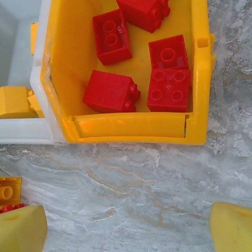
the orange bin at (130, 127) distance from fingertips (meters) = 0.10
